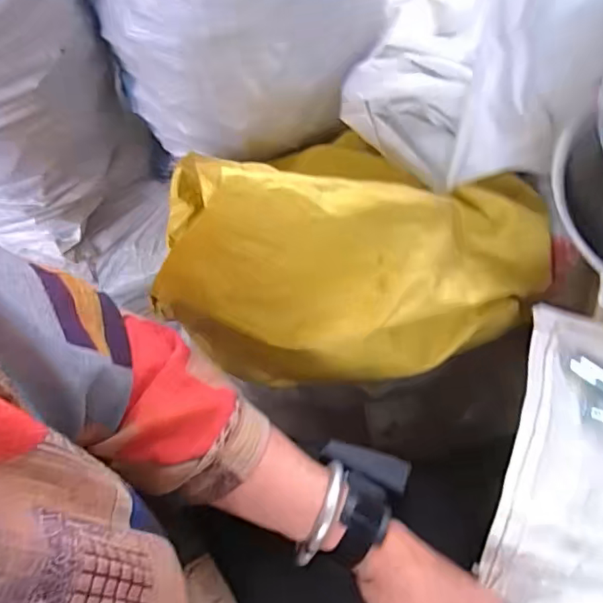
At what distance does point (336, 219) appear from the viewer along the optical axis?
1.255ft

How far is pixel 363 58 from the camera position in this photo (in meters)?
0.462

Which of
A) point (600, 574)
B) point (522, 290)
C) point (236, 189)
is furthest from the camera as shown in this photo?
point (522, 290)

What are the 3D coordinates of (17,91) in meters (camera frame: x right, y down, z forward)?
(-0.244, -0.180, 0.449)

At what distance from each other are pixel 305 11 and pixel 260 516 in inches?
14.94

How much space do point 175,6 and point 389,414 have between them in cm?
54.5

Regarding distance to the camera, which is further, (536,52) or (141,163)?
(141,163)

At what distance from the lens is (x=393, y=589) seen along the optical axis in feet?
1.162

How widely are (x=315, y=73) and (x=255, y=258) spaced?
0.177 m

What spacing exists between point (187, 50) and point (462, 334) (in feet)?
1.101

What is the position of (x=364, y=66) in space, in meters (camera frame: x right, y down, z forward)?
(0.056, -0.209, 0.463)

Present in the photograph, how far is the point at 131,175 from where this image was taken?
2.271 feet

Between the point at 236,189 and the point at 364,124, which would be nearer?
the point at 236,189

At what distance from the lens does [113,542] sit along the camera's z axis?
25.7 cm

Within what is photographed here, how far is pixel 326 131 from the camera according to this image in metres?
0.507

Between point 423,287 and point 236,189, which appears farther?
point 423,287

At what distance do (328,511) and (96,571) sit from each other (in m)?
0.171

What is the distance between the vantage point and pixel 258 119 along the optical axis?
48.0 centimetres

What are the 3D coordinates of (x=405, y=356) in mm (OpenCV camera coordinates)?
(90, 48, 455)

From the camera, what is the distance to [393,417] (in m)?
0.724

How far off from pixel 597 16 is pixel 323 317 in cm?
36.1

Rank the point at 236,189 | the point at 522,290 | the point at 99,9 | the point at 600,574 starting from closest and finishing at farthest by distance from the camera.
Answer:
the point at 236,189
the point at 600,574
the point at 99,9
the point at 522,290

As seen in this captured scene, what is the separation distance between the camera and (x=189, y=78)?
444 mm
